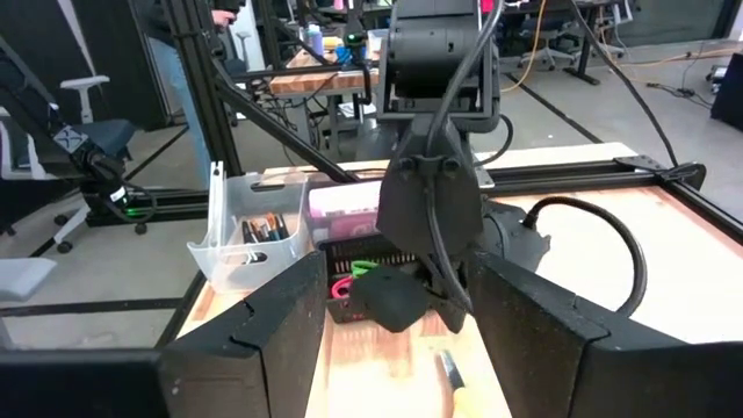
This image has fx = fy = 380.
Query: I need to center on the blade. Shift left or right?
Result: Confirmed: right.
